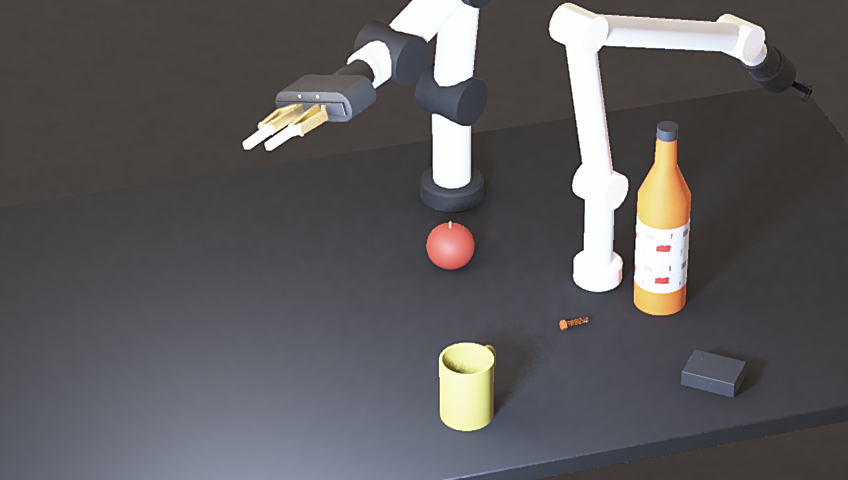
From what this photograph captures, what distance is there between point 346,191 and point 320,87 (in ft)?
1.303

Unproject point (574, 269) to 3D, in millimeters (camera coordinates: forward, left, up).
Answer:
(3785, -224, -44)

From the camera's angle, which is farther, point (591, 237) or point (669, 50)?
point (669, 50)

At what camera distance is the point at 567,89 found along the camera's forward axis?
18.138 feet

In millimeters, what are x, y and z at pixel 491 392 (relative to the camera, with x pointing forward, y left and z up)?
(3497, -93, -210)

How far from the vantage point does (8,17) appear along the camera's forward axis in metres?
5.830

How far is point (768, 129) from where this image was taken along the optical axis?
163.23 inches

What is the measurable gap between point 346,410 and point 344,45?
2.258 m

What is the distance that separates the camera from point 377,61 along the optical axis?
3.712 meters

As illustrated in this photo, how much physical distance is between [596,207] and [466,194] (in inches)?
11.81

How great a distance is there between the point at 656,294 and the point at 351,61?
560mm

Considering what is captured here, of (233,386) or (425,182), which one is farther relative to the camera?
(425,182)

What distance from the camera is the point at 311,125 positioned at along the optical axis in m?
3.578

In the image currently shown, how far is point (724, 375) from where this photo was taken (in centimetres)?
356.2

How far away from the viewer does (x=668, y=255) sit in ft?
12.024

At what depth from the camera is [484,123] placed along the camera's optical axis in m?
5.417

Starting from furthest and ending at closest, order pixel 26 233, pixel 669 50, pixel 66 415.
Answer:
pixel 669 50 → pixel 26 233 → pixel 66 415
